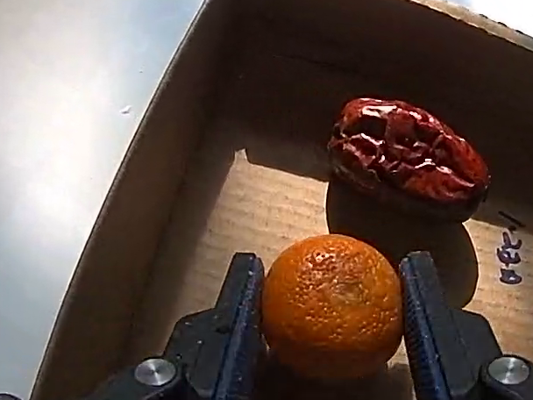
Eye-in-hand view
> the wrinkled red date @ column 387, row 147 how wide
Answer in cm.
2.4 cm.
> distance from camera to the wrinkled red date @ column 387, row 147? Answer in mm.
137 mm.
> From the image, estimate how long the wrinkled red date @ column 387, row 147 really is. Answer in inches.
1.7 in.
